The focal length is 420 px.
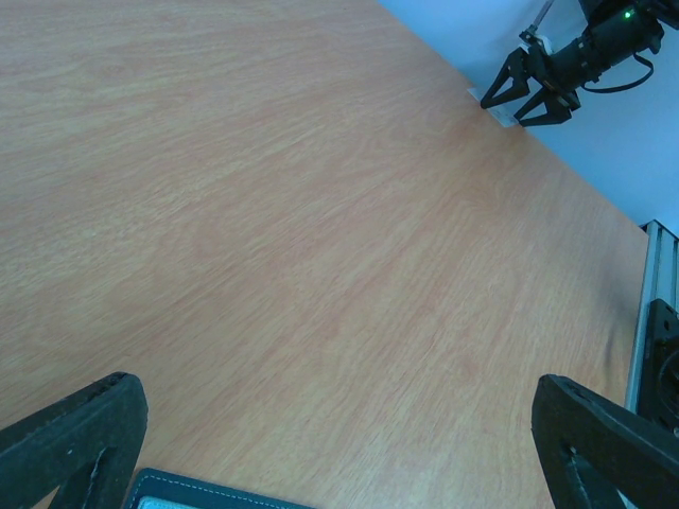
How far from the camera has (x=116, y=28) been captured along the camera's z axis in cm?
37.9

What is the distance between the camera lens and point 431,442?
275mm

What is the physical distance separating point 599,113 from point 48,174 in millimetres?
689

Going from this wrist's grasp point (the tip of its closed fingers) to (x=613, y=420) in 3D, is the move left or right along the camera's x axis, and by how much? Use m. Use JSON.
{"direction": "right", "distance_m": 0.047}

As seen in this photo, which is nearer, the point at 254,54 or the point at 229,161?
the point at 229,161

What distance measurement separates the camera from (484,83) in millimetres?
673

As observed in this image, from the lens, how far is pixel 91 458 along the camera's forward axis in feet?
0.25

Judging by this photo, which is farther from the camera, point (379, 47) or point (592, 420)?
point (379, 47)

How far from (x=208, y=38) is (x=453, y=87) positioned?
36.3 centimetres

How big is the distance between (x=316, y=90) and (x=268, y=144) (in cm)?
12.3

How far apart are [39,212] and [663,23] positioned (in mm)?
703

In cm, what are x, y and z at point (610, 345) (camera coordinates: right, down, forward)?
(28.0, 9.6, 42.0)

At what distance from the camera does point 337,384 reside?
0.27 metres

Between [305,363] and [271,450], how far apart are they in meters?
0.06

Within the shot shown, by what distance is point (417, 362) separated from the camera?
0.31 meters

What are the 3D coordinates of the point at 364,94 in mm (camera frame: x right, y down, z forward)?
(34, -188, 496)

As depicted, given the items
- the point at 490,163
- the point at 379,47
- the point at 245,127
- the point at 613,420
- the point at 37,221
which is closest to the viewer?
the point at 613,420

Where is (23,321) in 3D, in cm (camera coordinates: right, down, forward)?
(-16.5, 3.7, 21.7)

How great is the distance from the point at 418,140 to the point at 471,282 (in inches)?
7.56

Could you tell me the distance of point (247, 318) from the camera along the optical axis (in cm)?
27.1

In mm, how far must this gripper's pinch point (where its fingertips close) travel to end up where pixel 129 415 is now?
45

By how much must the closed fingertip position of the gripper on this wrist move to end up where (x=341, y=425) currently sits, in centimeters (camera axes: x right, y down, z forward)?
(0.2, 7.4, 16.1)

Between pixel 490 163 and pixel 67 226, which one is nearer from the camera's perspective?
pixel 67 226

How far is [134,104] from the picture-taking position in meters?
0.34

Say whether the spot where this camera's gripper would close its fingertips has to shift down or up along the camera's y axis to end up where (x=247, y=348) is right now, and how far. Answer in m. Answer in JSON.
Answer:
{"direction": "down", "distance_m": 0.027}

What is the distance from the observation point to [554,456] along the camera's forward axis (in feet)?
0.28

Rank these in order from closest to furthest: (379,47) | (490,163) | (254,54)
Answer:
(254,54) < (490,163) < (379,47)
